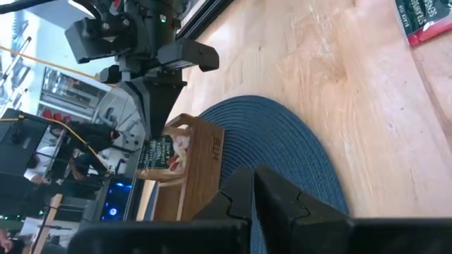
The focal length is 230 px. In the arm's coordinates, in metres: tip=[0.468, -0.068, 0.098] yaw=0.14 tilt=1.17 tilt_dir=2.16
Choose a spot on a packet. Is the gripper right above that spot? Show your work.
Packet: at (164, 155)
Going straight down, the gripper lands at: (342, 211)
Offset right in the image ≈ -0.176 m
Offset up in the image ≈ 0.097 m
Image right, in the arm's axes = (cos(yaw), sin(yaw)) = (cos(0.14), sin(0.14)) = (0.990, 0.140)
Image up, in the arm's axes = (-sin(yaw), cos(yaw)) = (-0.140, 0.990)
Move = offset right × image right + offset up × image up = -0.176 × (0.990, 0.140) + 0.097 × (-0.140, 0.990) = (-0.188, 0.071) m
New position = tip + move = (0.468, -0.068) + (-0.188, 0.071) = (0.280, 0.003) m
Distance to move = √((-0.188)² + 0.071²) = 0.201 m
Lined up (within 0.02 m)? 0.201 ≥ 0.02, so no
